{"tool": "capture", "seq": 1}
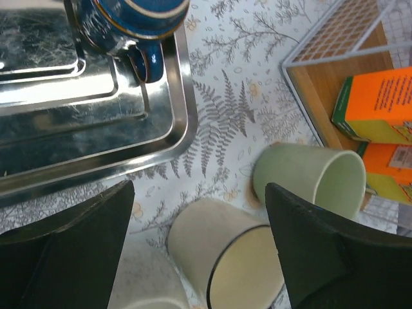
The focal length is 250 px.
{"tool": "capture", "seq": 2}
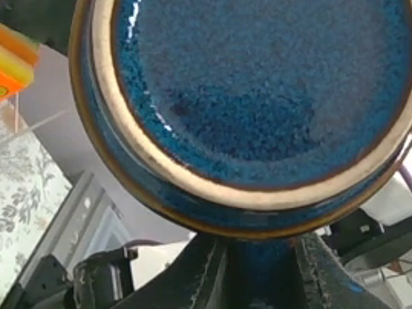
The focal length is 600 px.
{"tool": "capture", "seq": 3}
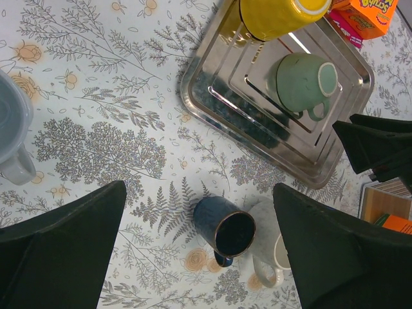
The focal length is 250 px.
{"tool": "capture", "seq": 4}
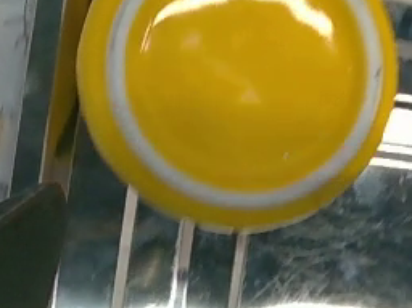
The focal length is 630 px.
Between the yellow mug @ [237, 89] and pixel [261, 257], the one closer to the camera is the yellow mug @ [237, 89].
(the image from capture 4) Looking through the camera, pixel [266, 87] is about 157 millimetres away.
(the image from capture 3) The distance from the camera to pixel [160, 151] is 343 millimetres.
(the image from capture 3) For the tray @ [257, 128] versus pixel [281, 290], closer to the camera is the tray @ [257, 128].
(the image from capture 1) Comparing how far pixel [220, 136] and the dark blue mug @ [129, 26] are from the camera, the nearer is the dark blue mug @ [129, 26].
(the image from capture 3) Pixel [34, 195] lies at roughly 288 millimetres from the camera.
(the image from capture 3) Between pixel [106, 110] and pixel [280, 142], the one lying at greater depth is pixel [280, 142].
